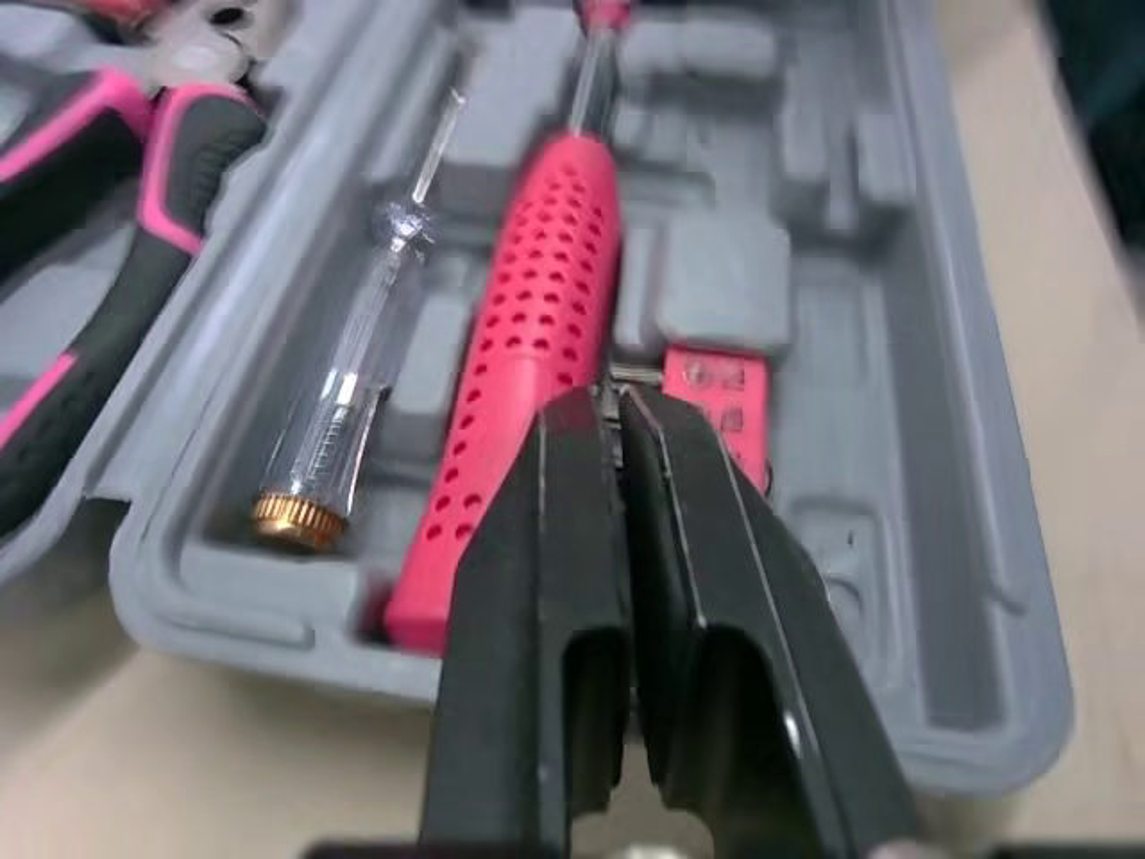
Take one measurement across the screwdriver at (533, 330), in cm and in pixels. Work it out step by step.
Physical span ≈ 2.1 cm
Edge pixels: (478, 313), (599, 351)
Span in the image = √((599 - 478)² + (351 - 313)²) = 127 px
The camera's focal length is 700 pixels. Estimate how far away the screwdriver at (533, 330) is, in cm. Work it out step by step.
Depth = focal length · physical span / span in the image = 700 · 2.1 / 127 = 11.6 cm
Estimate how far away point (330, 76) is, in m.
0.147
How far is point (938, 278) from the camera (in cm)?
11.7
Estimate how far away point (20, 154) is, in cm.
13.0
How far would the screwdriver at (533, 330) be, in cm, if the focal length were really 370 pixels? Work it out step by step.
Depth = focal length · physical span / span in the image = 370 · 2.1 / 127 = 6.1 cm
